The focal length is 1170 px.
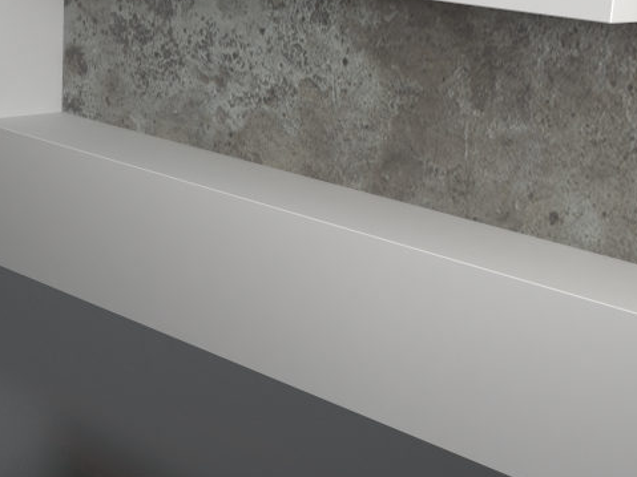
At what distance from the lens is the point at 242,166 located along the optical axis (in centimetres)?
289

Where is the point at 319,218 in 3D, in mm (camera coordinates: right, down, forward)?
(3, -43, 2469)

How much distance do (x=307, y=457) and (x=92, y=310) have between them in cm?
92

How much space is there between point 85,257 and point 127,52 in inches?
23.3

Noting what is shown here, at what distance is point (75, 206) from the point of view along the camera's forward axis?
300 cm

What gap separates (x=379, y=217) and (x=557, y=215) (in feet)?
1.25

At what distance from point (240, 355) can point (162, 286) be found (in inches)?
11.1

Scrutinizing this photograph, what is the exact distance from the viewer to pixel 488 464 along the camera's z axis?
2.27m

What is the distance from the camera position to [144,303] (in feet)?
9.44

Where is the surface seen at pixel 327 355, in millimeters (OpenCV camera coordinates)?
(21, 247, 2502)

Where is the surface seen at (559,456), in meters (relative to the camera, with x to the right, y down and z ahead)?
(0.44, 0.40, 2.16)

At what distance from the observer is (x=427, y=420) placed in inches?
92.5

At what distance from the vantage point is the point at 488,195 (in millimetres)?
2497

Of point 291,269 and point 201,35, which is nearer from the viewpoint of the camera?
point 291,269

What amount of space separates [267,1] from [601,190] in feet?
3.22

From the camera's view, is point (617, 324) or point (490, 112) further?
point (490, 112)

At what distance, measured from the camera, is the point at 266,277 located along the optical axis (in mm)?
2584

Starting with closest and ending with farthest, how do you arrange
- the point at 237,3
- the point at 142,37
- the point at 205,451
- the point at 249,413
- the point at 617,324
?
the point at 617,324 < the point at 205,451 < the point at 249,413 < the point at 237,3 < the point at 142,37

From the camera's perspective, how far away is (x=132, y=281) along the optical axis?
2.89 m

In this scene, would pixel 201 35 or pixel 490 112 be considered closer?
pixel 490 112

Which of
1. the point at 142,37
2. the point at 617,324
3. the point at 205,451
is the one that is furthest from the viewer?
the point at 142,37

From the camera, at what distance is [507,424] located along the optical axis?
7.29 feet

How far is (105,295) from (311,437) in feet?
2.80
